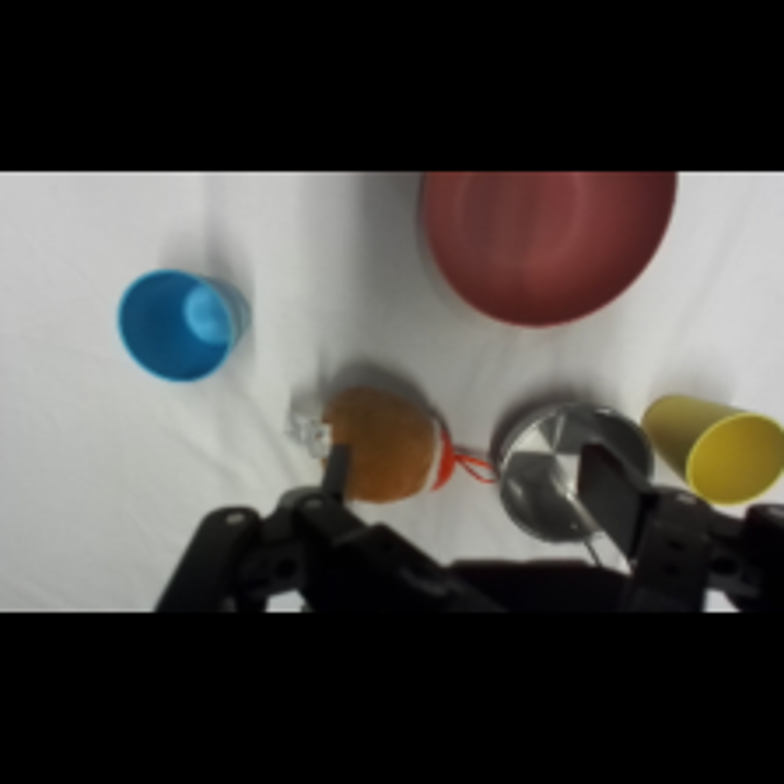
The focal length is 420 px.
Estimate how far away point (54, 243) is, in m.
0.353
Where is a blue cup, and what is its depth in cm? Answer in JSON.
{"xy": [180, 323], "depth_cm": 36.4}
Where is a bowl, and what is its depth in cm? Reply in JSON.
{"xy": [547, 243], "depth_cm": 35.8}
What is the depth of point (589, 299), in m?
0.333
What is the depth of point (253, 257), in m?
0.360
